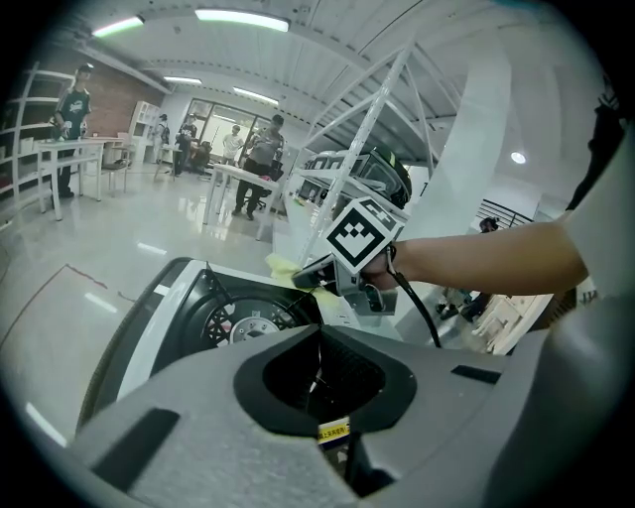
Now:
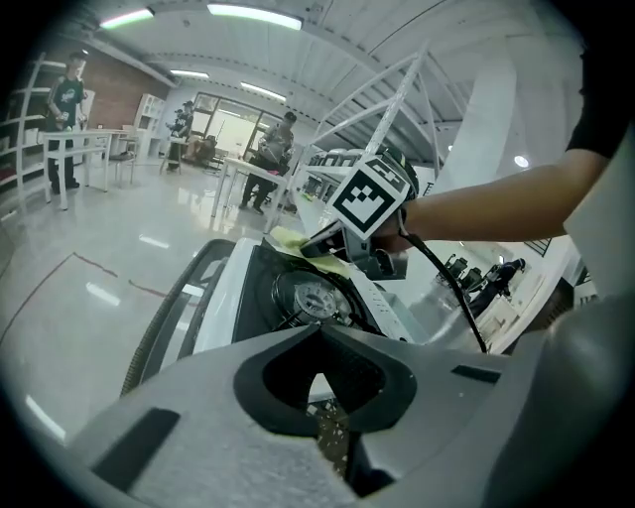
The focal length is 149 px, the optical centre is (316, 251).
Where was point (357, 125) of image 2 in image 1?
[345, 124]
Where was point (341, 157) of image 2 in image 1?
[330, 159]
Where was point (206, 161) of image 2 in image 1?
[201, 167]
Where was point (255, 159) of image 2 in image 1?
[248, 164]
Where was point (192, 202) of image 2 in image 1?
[188, 209]
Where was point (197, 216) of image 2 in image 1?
[193, 223]
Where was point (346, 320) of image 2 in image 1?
hidden
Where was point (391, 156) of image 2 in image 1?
[379, 155]
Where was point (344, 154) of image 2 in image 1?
[333, 156]
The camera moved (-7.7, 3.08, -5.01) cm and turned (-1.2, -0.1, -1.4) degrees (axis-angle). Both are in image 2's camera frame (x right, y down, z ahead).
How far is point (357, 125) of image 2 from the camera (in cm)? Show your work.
In image 1: (345, 124)
Lens distortion: too large to triangulate
Depth: about 93.6 cm
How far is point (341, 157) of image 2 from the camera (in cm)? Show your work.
In image 1: (330, 159)
Lens distortion: too large to triangulate
Depth: about 113.1 cm
